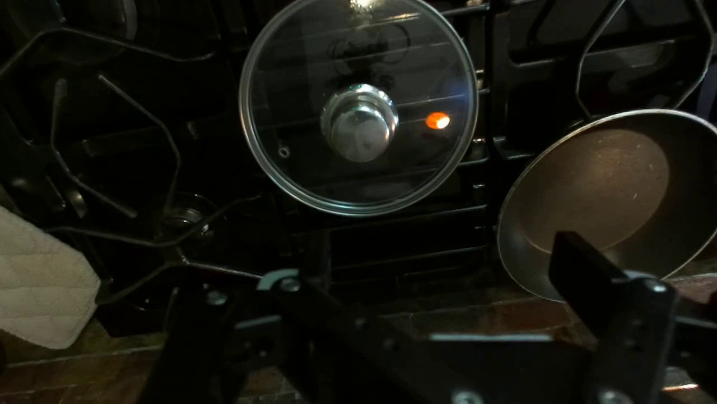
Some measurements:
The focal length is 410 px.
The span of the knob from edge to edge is 2.4 inches.
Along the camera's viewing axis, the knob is 12.1 inches out.
